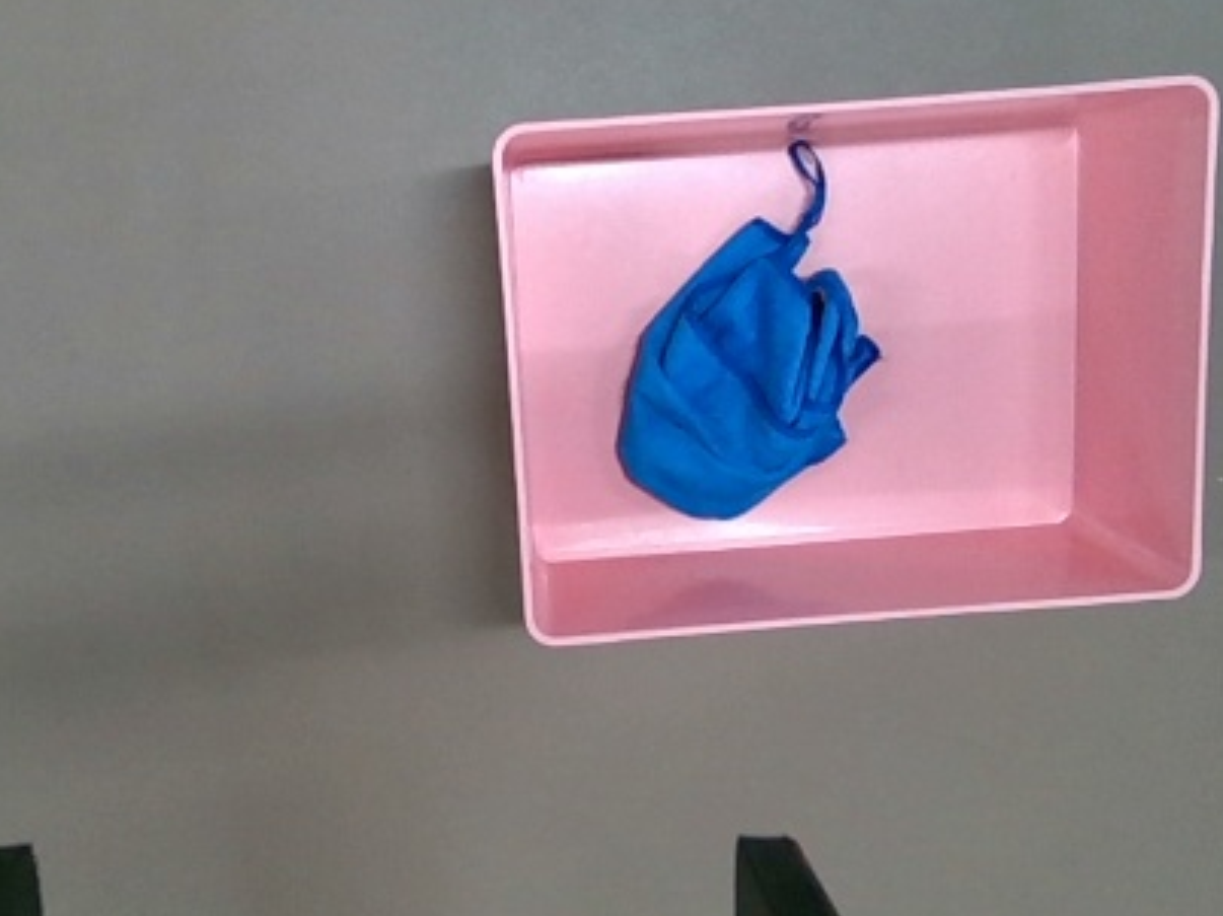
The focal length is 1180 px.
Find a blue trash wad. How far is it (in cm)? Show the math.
Location: (743, 400)
Endpoints: (683, 284), (842, 412)
Span in pixels = sqrt((842 - 683)**2 + (412 - 284)**2) = 204 px
True span ~ 10.4 cm
Depth = focal length * true span / span in pixels = 1180 * 10.4 / 204 = 60.2 cm
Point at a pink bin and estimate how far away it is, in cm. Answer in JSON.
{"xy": [1148, 354], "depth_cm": 57.0}
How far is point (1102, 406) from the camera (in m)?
0.610
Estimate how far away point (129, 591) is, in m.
0.655
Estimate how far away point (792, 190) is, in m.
0.613
